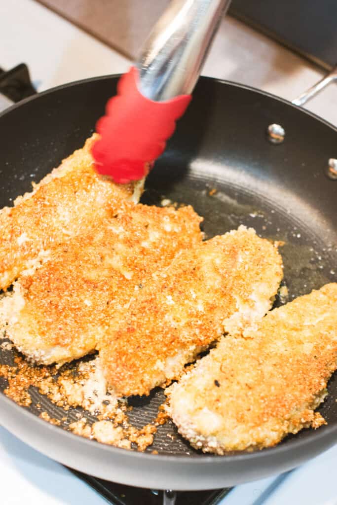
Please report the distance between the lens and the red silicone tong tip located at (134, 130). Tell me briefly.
Close to 503 mm.
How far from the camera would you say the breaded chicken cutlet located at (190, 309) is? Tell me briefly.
Estimated at 499 mm.
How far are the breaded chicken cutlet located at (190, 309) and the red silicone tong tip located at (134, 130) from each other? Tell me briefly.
About 120 mm apart.
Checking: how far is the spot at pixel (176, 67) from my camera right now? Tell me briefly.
About 485 mm.
